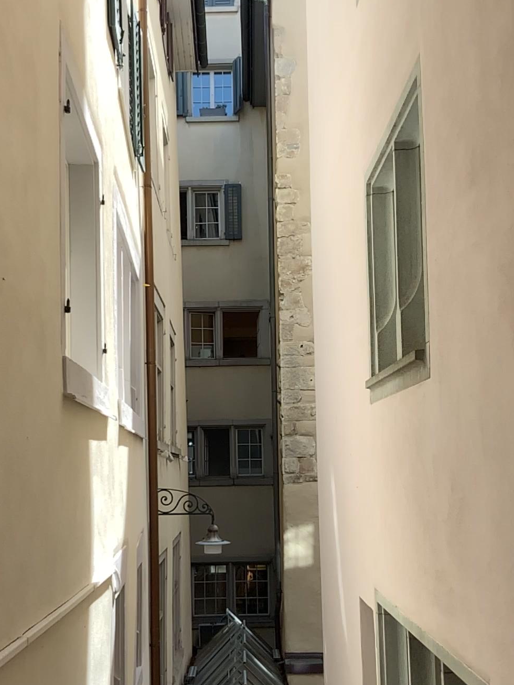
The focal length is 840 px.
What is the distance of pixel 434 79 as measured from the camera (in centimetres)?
349

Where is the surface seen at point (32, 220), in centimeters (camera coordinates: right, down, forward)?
(-81, -44, 306)

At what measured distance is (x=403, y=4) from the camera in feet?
13.7

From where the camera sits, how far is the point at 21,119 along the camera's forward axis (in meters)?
2.95

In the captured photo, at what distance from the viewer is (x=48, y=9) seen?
11.6ft

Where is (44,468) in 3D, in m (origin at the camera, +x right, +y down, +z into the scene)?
(-0.82, 0.49, 3.21)

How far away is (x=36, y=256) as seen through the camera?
3103mm

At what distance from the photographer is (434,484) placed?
362 centimetres

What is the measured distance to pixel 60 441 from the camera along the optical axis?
3.62 meters

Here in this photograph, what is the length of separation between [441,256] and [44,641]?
219 cm

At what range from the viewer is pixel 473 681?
119 inches

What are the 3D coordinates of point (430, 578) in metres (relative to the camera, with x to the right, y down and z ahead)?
(0.77, 1.05, 3.66)

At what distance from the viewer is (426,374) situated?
3.79m
